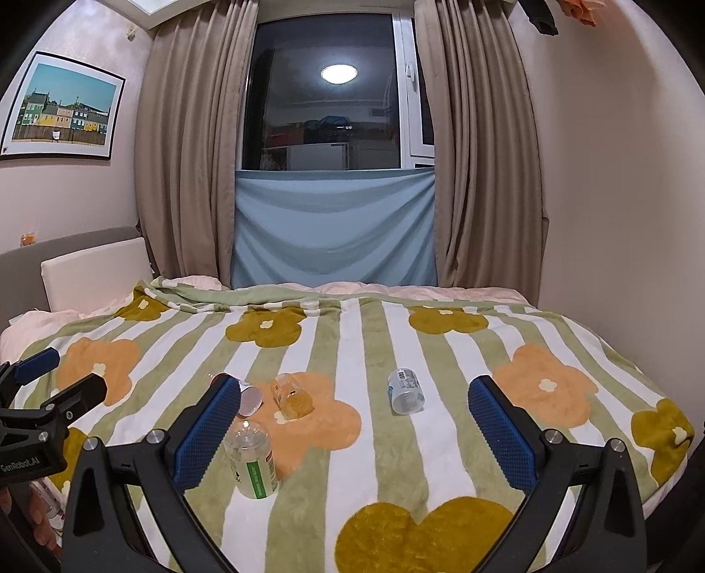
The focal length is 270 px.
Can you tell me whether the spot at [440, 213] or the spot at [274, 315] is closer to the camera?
the spot at [274, 315]

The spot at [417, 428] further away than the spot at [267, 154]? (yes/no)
no

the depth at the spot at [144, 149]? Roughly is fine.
95 centimeters

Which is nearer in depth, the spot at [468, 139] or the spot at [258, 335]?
the spot at [258, 335]

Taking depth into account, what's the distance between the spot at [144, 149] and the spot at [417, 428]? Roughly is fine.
169 centimeters

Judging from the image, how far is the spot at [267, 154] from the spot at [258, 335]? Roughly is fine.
109 centimeters

